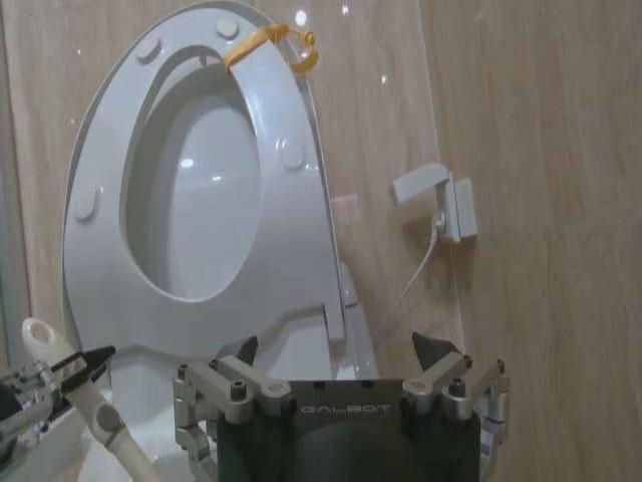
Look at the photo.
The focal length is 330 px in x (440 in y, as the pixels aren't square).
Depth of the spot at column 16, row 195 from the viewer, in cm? 81.2 centimeters.
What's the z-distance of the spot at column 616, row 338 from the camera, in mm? 351 millimeters.
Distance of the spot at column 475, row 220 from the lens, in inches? 25.5 inches.
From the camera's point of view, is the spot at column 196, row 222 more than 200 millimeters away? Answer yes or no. Yes.
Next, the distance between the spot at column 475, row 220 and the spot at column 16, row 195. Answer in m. 1.094 meters.
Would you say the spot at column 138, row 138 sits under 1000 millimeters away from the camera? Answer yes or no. Yes.
